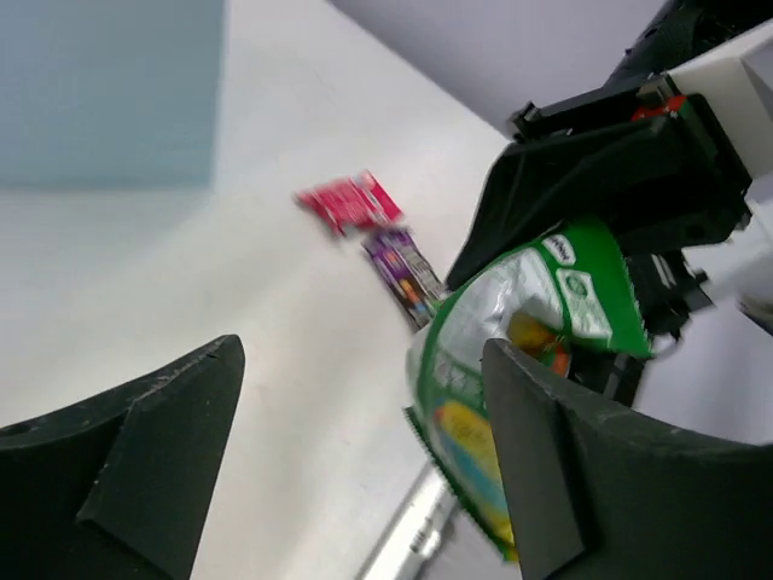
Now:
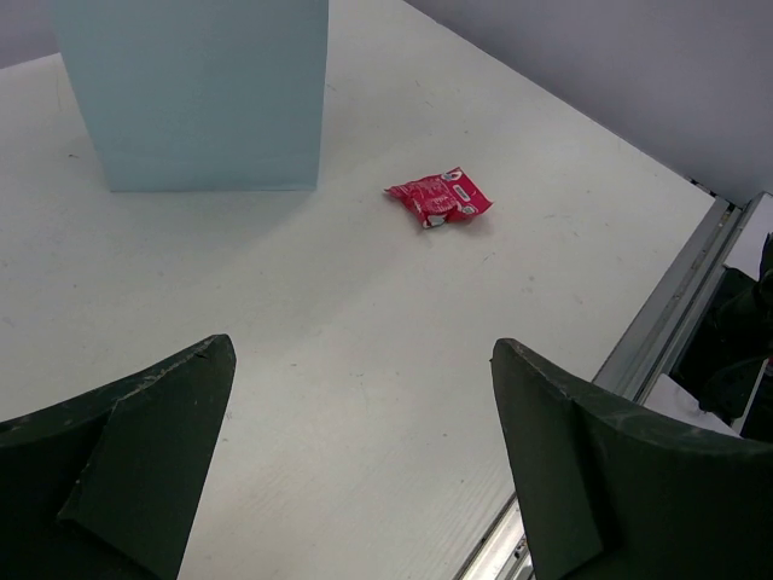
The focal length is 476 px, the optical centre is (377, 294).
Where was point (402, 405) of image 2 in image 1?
[318, 416]
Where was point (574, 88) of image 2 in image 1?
[478, 93]
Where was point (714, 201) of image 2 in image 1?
hidden
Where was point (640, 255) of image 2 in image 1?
hidden
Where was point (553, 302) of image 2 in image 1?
hidden
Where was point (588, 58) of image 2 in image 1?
[491, 66]
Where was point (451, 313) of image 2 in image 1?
[363, 321]
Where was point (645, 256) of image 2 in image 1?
hidden
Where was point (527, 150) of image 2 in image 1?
[435, 155]
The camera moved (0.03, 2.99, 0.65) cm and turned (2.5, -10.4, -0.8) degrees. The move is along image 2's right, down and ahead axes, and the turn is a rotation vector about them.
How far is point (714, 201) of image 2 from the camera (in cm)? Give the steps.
Match in image 1: hidden, so can't triangulate
Depth by eye ≈ 63.8 cm
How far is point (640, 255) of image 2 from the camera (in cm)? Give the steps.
Match in image 1: hidden, so can't triangulate
Depth by eye ≈ 55.4 cm
